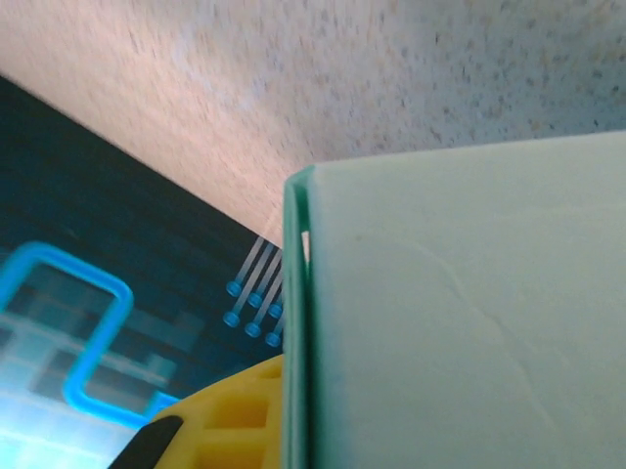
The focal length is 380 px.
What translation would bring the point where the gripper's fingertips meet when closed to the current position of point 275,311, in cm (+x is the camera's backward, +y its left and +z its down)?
(-48.0, 5.8, 8.2)

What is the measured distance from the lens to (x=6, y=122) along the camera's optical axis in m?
0.41

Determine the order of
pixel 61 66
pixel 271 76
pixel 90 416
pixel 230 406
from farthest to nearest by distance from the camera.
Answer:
1. pixel 90 416
2. pixel 61 66
3. pixel 271 76
4. pixel 230 406

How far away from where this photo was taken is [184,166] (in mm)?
425

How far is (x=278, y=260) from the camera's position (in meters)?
0.58

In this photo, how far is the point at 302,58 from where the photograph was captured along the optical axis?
0.612 ft

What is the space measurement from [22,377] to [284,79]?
44.5 centimetres

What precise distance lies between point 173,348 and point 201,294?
77 mm

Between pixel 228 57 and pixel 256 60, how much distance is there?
2.0cm

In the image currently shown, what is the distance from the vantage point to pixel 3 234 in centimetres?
41.3

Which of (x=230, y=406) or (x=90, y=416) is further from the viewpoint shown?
(x=90, y=416)

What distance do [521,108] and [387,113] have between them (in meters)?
0.06

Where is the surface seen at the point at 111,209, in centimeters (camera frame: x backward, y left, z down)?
(-46.6, 24.8, -3.0)

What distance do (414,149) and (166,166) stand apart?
335 millimetres

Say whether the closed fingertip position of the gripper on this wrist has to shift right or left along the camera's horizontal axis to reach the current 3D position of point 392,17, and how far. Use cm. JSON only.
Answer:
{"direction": "right", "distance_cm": 2.9}

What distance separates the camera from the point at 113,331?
46.4 cm

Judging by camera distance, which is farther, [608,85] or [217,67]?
[217,67]

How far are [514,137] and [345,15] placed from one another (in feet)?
0.30

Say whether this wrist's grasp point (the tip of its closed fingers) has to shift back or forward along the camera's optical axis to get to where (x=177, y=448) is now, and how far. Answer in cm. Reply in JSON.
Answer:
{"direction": "back", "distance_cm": 4.0}

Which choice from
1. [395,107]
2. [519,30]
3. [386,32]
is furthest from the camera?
[395,107]

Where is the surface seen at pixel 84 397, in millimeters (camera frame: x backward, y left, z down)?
(-447, 271, 194)

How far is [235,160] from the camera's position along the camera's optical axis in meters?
0.34

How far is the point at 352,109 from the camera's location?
0.20 meters

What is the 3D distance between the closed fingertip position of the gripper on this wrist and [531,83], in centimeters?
13.3

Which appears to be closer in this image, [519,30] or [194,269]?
[519,30]

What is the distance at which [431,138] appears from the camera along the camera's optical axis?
0.20 m

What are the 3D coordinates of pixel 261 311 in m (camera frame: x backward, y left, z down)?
(-0.562, 0.076, 0.114)
